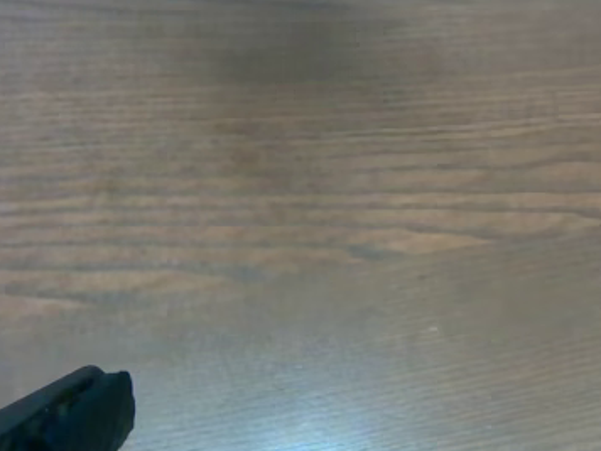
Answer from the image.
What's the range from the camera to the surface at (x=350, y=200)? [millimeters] About 382 millimeters.
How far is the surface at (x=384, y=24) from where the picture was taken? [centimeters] About 40.4 centimeters.
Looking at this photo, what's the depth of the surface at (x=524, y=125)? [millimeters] About 399 millimeters.
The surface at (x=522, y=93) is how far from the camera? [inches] About 15.9 inches.
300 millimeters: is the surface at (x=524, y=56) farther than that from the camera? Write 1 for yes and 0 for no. 1
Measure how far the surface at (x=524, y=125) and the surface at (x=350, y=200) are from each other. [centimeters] About 14.9 centimeters.
